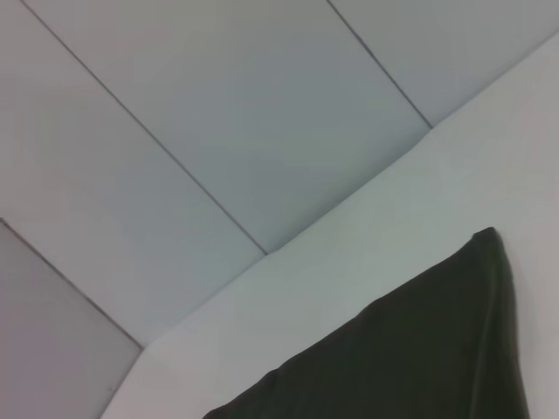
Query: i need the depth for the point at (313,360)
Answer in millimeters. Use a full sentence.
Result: The point at (313,360) has a depth from the camera of 560 millimeters.
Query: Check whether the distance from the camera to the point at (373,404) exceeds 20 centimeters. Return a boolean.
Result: true
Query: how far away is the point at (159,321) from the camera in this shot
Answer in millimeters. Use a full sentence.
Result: From where the picture was taken, the point at (159,321) is about 1185 millimeters away.
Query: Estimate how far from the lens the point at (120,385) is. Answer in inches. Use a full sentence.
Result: The z-distance from the camera to the point at (120,385) is 44.3 inches.
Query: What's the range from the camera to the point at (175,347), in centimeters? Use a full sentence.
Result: The point at (175,347) is at a depth of 103.2 centimeters.
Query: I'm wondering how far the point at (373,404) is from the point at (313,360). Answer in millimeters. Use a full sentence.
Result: The segment joining the point at (313,360) and the point at (373,404) has a length of 142 millimeters.
